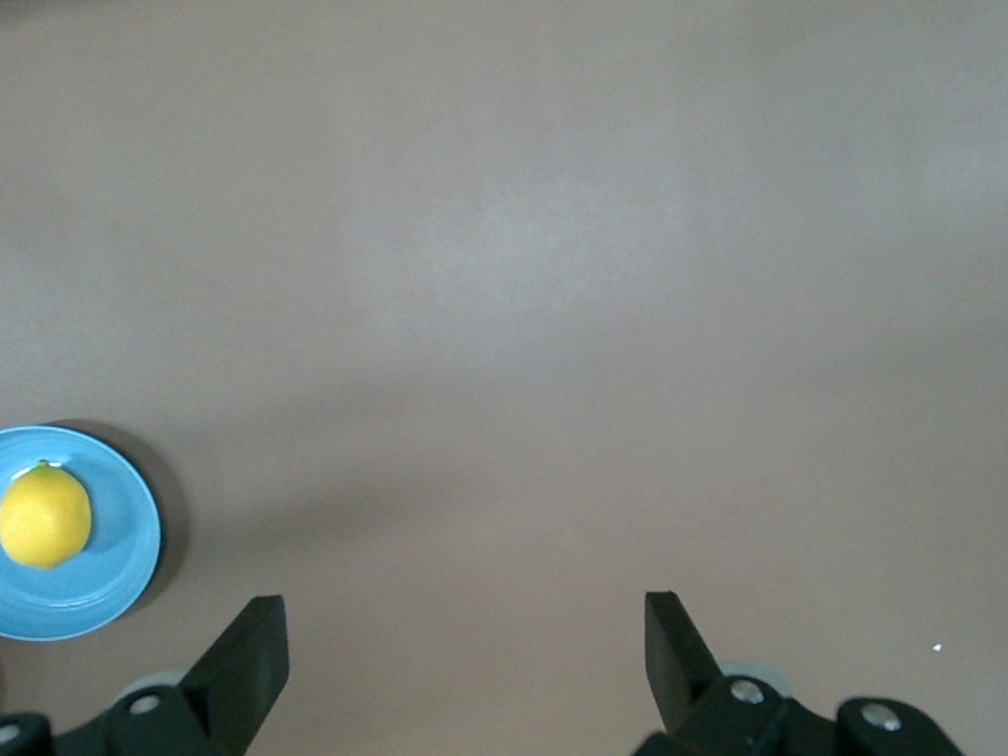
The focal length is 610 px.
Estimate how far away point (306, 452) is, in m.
0.587
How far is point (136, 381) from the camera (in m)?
0.563
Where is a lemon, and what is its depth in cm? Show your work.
Pixel: (43, 507)
Edges: (45, 462), (45, 569)
Size in the image = 569 − 462 = 107 px
True size ≈ 9.3 cm
Depth = focal length × true size ÷ size in the image = 610 × 9.3 ÷ 107 = 53.0 cm
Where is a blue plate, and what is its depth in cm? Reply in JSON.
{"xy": [65, 602], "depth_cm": 56.8}
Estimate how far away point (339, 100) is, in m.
0.552
